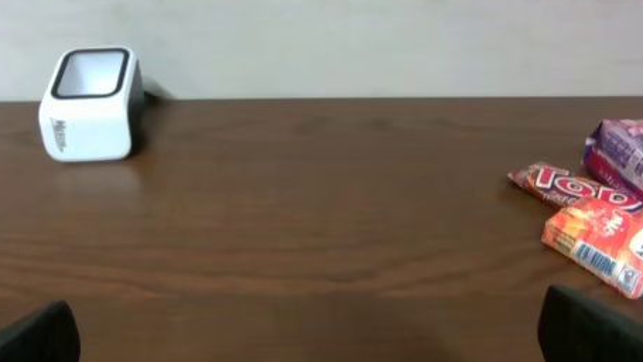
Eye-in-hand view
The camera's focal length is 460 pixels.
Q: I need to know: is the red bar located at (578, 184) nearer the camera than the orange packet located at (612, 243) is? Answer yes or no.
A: no
